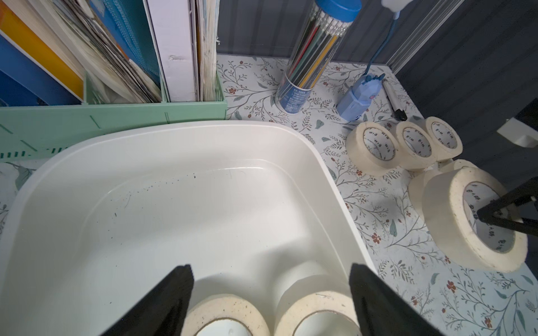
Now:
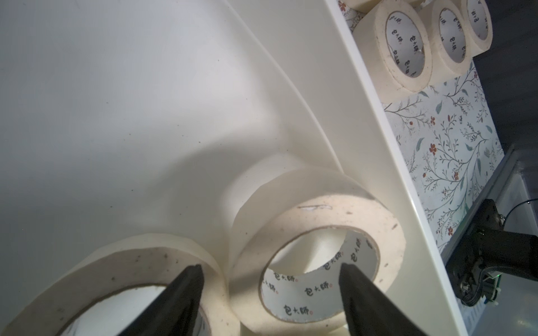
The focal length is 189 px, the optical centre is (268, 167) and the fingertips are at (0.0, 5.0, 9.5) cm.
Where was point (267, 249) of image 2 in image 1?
[298, 315]
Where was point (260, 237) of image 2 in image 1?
[295, 307]
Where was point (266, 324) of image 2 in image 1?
out of view
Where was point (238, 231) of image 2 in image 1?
[283, 302]
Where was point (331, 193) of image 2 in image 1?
[333, 290]
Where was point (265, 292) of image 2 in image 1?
out of view
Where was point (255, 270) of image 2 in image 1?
[290, 328]
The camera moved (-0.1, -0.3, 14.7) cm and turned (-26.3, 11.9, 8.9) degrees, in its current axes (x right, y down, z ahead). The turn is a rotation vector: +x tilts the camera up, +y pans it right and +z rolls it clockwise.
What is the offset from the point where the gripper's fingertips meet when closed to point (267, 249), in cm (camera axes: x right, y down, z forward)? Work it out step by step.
Same point in image 1: (298, 315)
Lens distortion: small, but non-square pixels can throw off triangulation
Depth by eye ~ 10.0 cm
Right of the camera ~ -0.1 cm
Down from the camera ~ 4.1 cm
Offset = (right, down, depth) - fingertips = (-0.1, 4.1, 10.0) - (0.0, 5.0, 9.5) = (-0.1, -0.9, 0.5) cm
Would closing now pinch that exact spot? maybe
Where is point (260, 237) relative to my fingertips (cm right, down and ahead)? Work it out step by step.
Same point in image 1: (295, 307)
Lens distortion: small, but non-square pixels can throw off triangulation
Depth by eye ~ 9.7 cm
Right of the camera ~ -0.4 cm
Down from the camera ~ 3.4 cm
Offset = (right, down, depth) - fingertips = (-0.4, 3.4, 9.7) - (0.0, 5.0, 9.5) = (-0.4, -1.6, 0.2) cm
Would closing now pinch that exact spot? maybe
